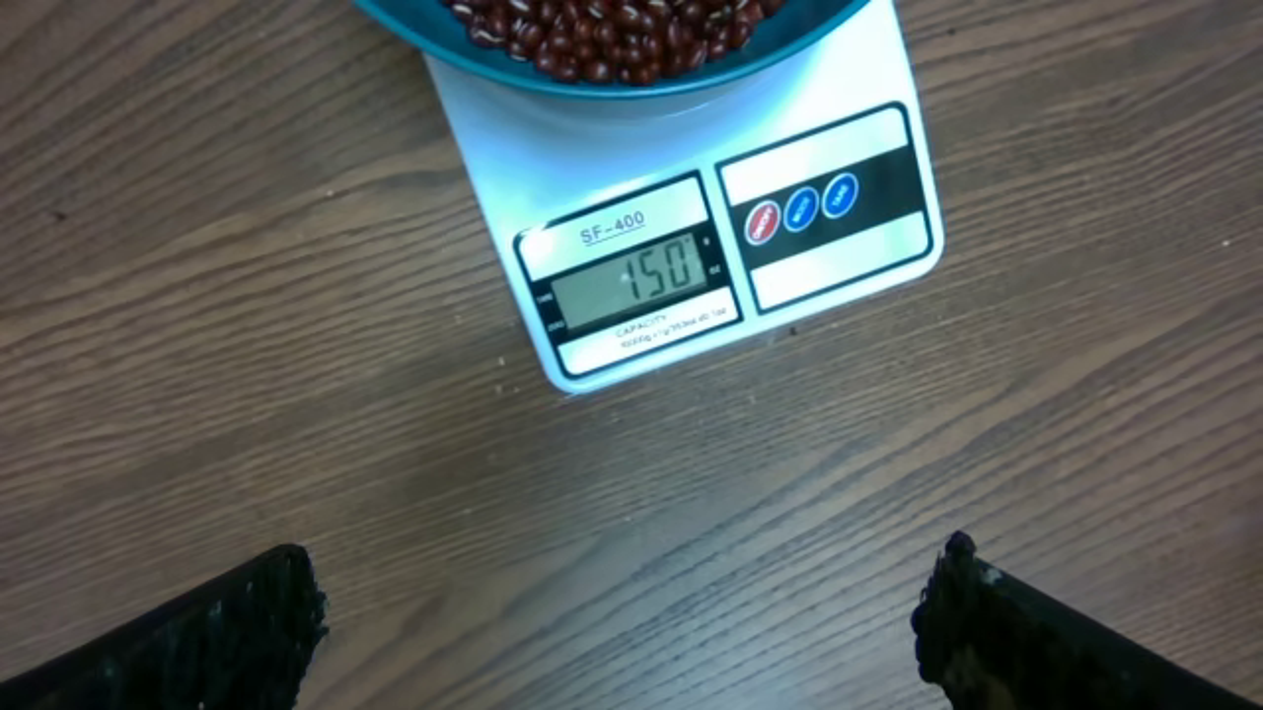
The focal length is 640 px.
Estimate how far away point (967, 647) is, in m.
0.087
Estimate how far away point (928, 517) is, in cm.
26.4
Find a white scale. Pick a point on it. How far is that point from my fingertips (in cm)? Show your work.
Where the fingertips would meet: at (628, 583), depth: about 9.5 cm
White scale: at (703, 213), depth: about 22.2 cm
Forward = object depth - fingertip depth = 22.2 - 9.5 = 12.7 cm
Right of the fingertips: about 2.5 cm
Down from the fingertips: about -8.3 cm
Total distance = sqrt(forward^2 + right^2 + down^2) = sqrt(12.7^2 + 2.5^2 + (-8.3)^2) = 15.4 cm
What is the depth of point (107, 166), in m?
0.231
